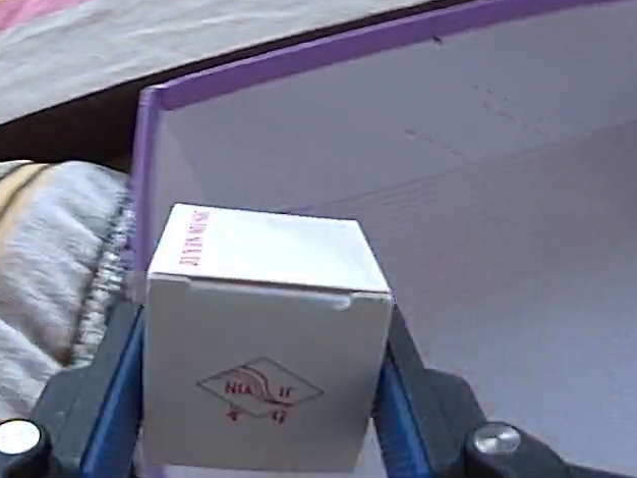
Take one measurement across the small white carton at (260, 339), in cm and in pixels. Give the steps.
Actual size ≈ 4.0 cm
Endpoints: (145, 333), (387, 347)
Apparent size = sqrt((387 - 145)^2 + (347 - 333)^2) = 242 px
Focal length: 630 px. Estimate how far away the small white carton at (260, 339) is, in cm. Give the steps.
Distance = focal length * actual size / apparent size = 630 * 4.0 / 242 = 10.4 cm
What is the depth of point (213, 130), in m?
0.246
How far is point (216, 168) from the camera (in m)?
0.267
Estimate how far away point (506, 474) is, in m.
0.070
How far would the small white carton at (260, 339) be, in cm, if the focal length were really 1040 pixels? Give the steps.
Distance = focal length * actual size / apparent size = 1040 * 4.0 / 242 = 17.2 cm
